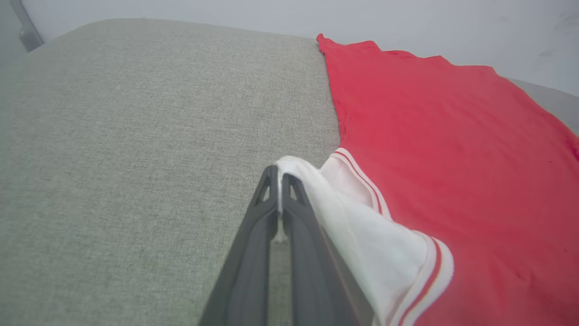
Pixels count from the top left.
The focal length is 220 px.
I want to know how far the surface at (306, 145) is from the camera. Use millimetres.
Roughly 202 mm.
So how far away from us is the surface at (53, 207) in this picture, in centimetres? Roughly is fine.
About 15 cm.
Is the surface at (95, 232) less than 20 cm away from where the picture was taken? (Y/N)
Y
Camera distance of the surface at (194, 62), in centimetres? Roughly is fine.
Roughly 27 cm.
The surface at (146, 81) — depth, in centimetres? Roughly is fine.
Depth: 24 cm.
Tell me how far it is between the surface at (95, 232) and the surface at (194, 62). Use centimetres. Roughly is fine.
Close to 21 cm.
